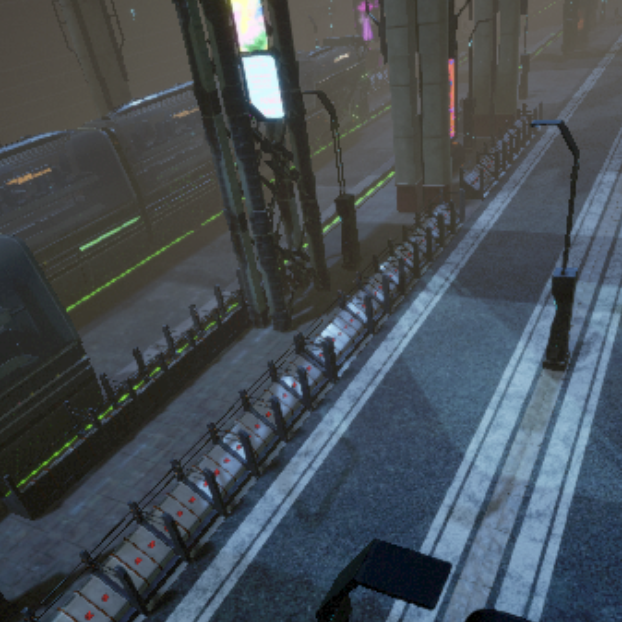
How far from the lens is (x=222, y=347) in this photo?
17.4 m

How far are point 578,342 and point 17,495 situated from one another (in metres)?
13.7

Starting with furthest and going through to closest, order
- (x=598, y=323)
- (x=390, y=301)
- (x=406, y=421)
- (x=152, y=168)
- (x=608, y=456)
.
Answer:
1. (x=152, y=168)
2. (x=390, y=301)
3. (x=598, y=323)
4. (x=406, y=421)
5. (x=608, y=456)

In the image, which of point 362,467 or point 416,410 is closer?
point 362,467

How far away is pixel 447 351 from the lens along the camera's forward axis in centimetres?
1561

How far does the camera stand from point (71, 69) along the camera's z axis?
42478 mm

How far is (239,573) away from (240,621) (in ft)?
3.28

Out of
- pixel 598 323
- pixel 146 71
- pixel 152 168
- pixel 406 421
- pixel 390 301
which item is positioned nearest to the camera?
pixel 406 421

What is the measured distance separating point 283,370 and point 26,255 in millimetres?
6266

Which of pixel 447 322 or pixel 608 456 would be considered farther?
pixel 447 322

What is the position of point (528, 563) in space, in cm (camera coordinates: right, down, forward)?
(376, 438, 951)

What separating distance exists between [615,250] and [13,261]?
17.5 m

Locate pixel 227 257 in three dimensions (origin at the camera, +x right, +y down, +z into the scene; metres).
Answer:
(-3.58, -2.13, 26.57)

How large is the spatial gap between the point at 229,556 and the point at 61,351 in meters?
6.62

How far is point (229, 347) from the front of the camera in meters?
17.5

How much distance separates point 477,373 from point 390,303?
4.00 metres

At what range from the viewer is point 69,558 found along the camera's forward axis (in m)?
11.3

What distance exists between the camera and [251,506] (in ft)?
38.5

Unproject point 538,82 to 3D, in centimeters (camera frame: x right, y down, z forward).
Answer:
(1576, -1539, 4289)

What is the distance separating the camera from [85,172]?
23.5 metres

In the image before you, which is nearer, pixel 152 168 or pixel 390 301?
pixel 390 301

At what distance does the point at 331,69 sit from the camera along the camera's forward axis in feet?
126

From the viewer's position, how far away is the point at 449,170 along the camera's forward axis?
23.3 metres
